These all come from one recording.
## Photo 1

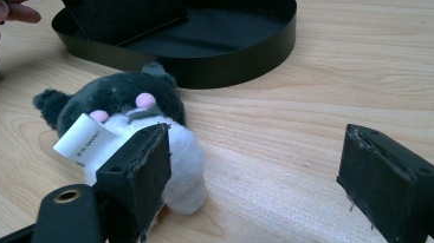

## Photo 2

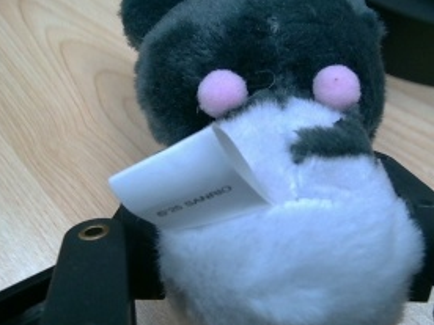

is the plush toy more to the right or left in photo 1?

left

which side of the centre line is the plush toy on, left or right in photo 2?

right

